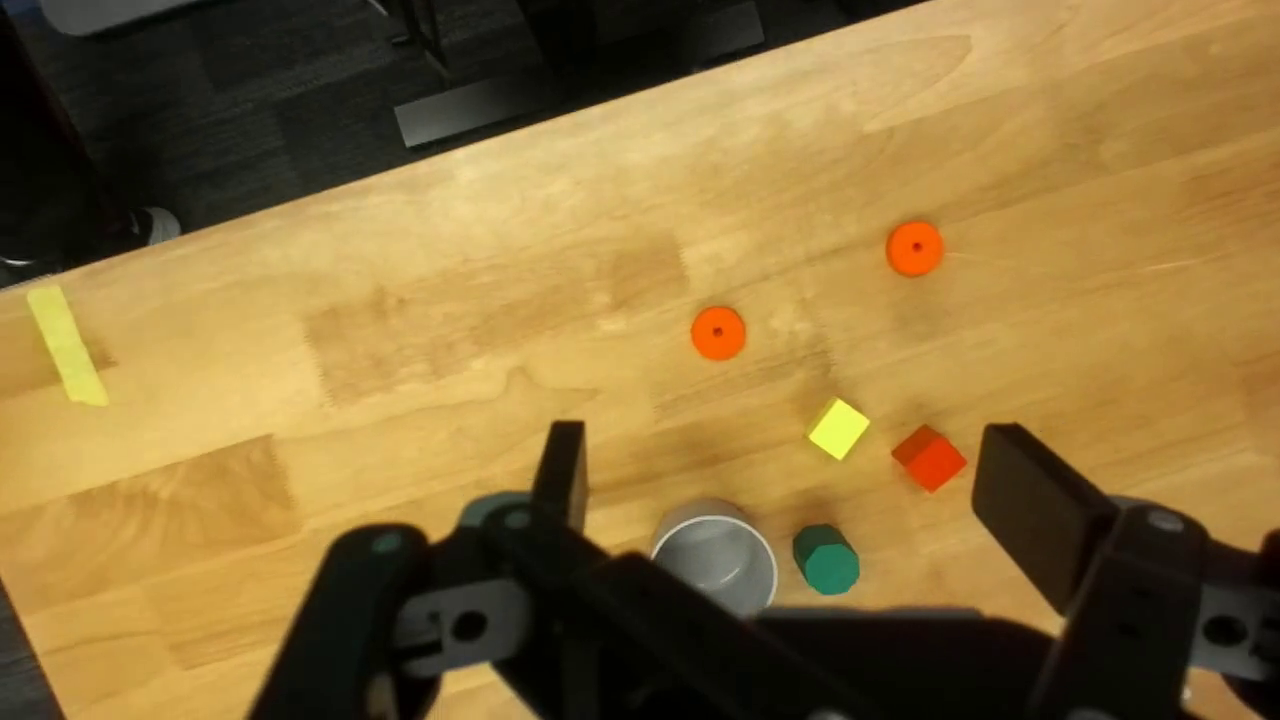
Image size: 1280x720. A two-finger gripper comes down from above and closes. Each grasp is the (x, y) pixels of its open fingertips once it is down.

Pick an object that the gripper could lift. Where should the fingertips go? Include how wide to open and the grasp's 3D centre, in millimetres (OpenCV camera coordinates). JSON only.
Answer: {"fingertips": [[789, 458], [864, 378]], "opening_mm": 77, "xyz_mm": [130, 39, 520]}

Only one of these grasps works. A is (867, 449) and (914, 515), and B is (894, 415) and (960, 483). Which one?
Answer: B

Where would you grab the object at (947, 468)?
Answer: [[893, 481], [951, 429]]

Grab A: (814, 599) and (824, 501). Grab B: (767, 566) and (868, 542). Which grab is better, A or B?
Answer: A

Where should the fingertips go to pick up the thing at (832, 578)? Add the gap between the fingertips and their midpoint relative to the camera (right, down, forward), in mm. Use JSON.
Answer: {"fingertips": [[785, 571], [856, 529]], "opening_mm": 59, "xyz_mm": [128, 135, 531]}

